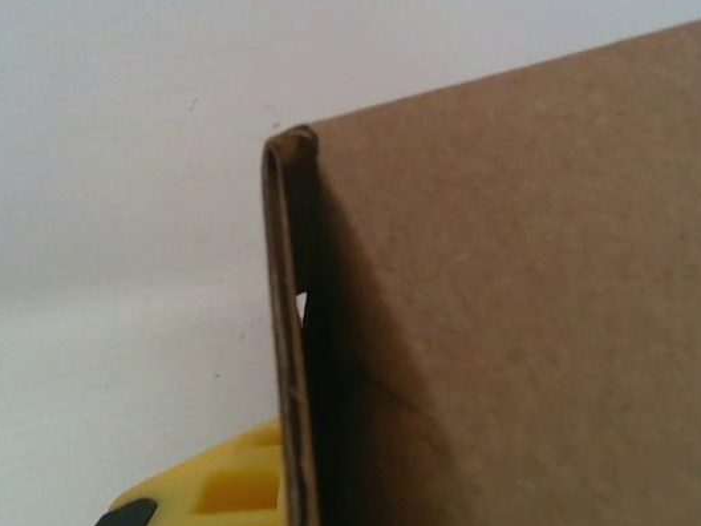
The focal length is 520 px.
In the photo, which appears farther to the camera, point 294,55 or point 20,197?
point 294,55

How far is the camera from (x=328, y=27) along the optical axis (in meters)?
0.263

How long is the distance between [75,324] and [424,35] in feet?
0.735

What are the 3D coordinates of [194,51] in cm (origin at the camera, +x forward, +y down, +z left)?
(24.0, -10.0, 7.4)

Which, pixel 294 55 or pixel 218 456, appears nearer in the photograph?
pixel 218 456

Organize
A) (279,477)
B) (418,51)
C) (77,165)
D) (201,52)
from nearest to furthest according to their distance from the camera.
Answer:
(279,477) < (77,165) < (201,52) < (418,51)

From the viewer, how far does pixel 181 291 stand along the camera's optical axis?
21.6 centimetres

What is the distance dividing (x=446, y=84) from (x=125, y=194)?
0.172 m

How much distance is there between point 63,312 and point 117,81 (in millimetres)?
105

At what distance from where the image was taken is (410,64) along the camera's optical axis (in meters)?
0.273

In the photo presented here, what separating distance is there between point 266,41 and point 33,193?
12.8 cm

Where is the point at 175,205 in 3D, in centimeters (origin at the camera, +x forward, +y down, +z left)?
(22.3, -2.5, 7.6)

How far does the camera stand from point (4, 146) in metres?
0.207

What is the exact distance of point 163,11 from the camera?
23.9 centimetres

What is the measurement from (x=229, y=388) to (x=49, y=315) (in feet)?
0.251

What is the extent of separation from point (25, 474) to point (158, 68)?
0.578 ft

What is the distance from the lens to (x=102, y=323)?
0.672 feet

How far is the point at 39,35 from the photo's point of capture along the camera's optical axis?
0.220 meters

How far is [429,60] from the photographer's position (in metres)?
0.277

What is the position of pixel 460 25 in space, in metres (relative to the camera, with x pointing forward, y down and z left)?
(0.287, -0.132, -0.061)

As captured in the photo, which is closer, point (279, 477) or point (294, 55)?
point (279, 477)

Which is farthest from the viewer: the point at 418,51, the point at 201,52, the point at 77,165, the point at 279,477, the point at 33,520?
the point at 418,51

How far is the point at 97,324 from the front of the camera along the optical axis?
20.5 cm
